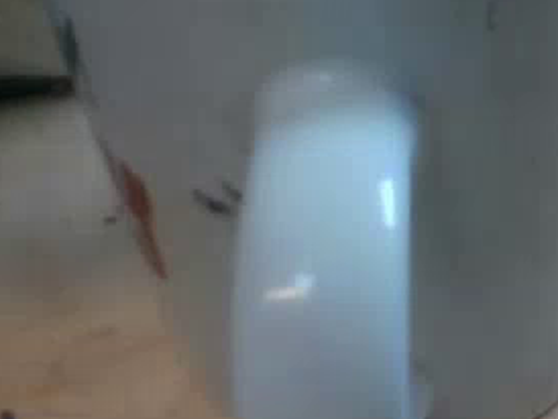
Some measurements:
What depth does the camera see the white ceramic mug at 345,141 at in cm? About 12.3cm.
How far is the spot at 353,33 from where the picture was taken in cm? About 12.6cm.
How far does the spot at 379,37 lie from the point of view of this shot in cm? About 12.6cm.
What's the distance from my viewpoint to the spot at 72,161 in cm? About 24.4cm.
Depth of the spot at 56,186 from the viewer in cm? About 24.0cm.
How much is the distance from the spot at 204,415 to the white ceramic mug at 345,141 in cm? About 8.9cm.
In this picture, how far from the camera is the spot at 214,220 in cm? About 15.1cm.
